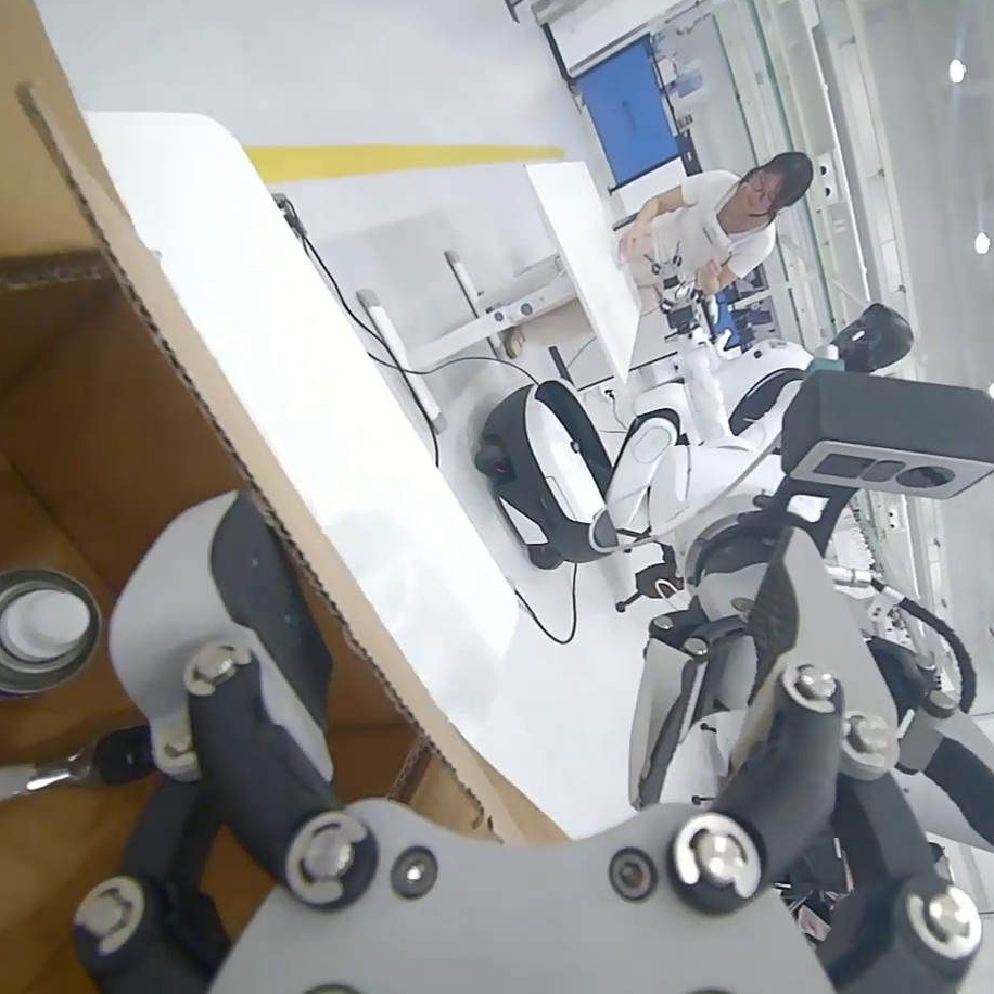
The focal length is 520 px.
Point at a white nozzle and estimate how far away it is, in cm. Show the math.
Position in the image: (46, 624)
Edges: (44, 590), (44, 661)
Span in the image = 661 - 590 = 71 px
Physical span ~ 2.3 cm
Distance = focal length * physical span / span in the image = 520 * 2.3 / 71 = 16.8 cm
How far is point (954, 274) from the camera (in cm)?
575.6
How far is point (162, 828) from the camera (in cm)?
7.2
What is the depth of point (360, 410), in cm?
50.6
